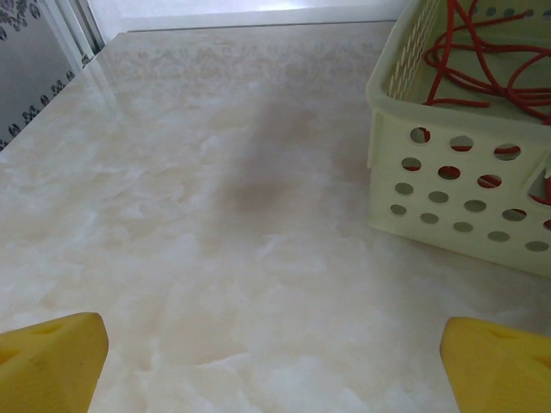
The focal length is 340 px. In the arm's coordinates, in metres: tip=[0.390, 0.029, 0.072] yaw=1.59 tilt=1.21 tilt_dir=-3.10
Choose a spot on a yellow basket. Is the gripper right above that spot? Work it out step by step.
Yellow basket: pixel (492, 224)
Going straight down, the gripper lands at: (279, 393)
Error right in the picture ~ 0.093 m
Error up in the picture ~ 0.055 m
Picture right, in the arm's axes = (cos(yaw), sin(yaw)) = (cos(1.59), sin(1.59)) = (-0.019, 1.000)
Picture up, in the arm's axes = (-sin(yaw), cos(yaw)) = (-1.000, -0.019)
Move = error right * picture right + error up * picture up = 0.093 * (-0.019, 1.000) + 0.055 * (-1.000, -0.019) = (-0.057, 0.092) m
Target = tip + move = (0.390, 0.029) + (-0.057, 0.092) = (0.333, 0.121) m
Length of the move = sqrt((-0.057)**2 + 0.092**2) = 0.108 m
Lined up (within 0.02 m)? 0.108 >= 0.02, so no
